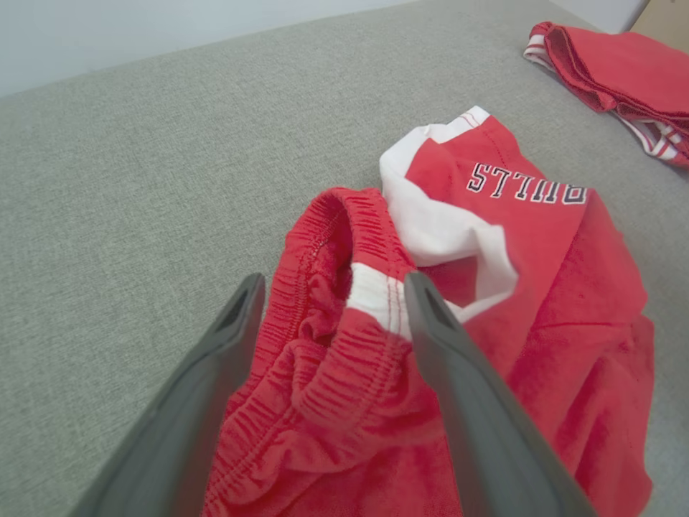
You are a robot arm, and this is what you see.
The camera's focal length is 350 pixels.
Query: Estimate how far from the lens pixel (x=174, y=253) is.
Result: 6.8 inches.
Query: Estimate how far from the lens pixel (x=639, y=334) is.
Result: 7.3 inches.
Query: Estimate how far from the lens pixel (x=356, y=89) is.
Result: 10.5 inches.
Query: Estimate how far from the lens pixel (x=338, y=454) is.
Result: 4.7 inches.
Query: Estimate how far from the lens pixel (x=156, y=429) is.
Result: 2.4 inches.
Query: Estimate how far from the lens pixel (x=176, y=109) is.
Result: 9.2 inches.
